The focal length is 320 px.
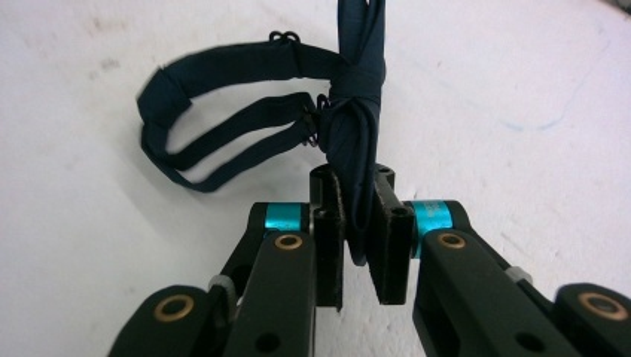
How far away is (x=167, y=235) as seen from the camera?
126 mm

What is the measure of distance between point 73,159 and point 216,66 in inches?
2.89

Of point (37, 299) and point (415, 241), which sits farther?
point (37, 299)

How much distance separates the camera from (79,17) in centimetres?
17.8

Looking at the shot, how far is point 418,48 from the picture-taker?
21.0cm

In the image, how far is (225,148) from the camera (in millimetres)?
146

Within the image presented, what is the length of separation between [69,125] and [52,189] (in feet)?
0.106

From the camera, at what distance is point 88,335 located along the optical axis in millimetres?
106

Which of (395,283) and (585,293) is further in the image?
(395,283)

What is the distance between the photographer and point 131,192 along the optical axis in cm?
13.2

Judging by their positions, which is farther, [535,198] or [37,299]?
[535,198]

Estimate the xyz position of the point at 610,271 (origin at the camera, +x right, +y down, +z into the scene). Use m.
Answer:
(0.136, 0.043, 0.148)

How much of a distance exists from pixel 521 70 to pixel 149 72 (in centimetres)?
23.0

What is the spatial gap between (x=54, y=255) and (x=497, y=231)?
0.182 m

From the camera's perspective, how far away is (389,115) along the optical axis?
0.176 m

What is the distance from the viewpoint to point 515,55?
223 millimetres

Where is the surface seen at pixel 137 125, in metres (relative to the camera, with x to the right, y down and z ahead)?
(-0.082, -0.024, 0.148)

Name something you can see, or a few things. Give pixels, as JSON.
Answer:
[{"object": "dark navy fabric bow tie", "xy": [350, 112]}]
